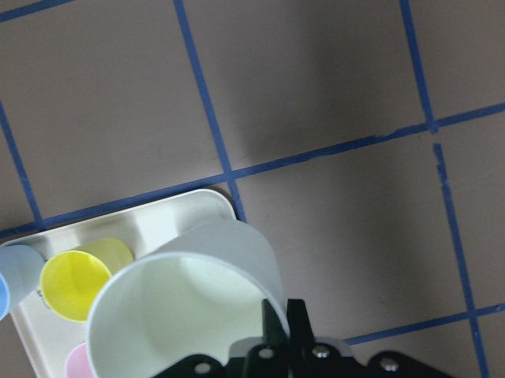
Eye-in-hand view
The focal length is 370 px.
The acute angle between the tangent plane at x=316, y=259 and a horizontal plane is 0 degrees.
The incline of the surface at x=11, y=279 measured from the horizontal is 83 degrees.
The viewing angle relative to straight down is 8 degrees.
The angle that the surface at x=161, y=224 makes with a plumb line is 89 degrees.
